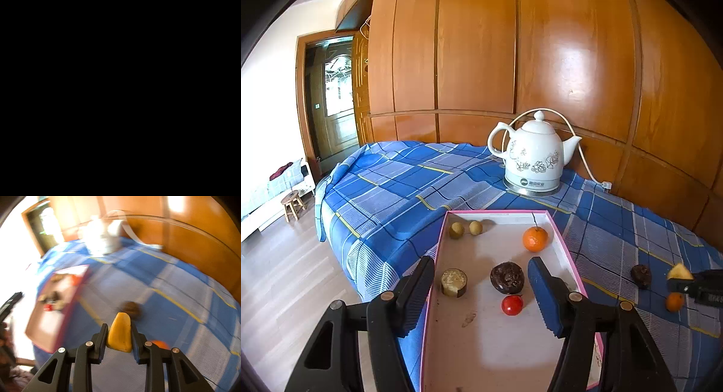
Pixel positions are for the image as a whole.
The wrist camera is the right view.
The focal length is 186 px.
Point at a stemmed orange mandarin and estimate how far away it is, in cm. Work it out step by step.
Position in the image: (535, 239)
Opposite edges: (526, 230), (548, 240)
Size in pixels = √((548 − 526)² + (240 − 230)²) = 24 px
True size ≈ 3.8 cm
Depth = focal length × true size ÷ size in pixels = 186 × 3.8 ÷ 24 = 29.4 cm
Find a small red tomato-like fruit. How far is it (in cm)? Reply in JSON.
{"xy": [512, 305], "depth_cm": 18.9}
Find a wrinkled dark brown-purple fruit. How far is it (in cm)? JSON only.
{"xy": [507, 277], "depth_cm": 21.9}
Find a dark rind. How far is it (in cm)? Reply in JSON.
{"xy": [461, 291], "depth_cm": 21.6}
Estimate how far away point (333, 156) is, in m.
2.83
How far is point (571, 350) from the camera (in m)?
0.04
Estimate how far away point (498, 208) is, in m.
0.39
